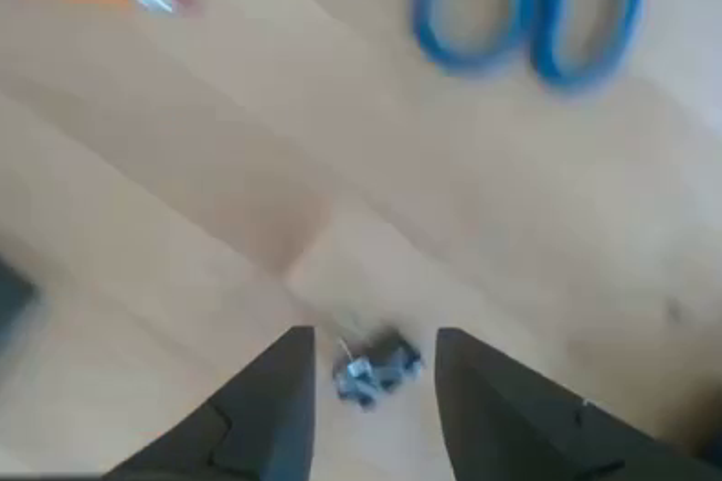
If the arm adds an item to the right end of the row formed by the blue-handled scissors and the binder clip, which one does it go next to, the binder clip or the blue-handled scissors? The blue-handled scissors.
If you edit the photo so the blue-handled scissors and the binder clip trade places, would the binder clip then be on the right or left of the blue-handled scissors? Right.
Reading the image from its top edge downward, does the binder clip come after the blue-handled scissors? Yes.
